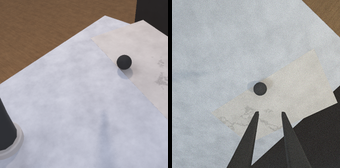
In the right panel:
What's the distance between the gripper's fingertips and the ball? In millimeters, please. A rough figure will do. Around 184 millimeters.
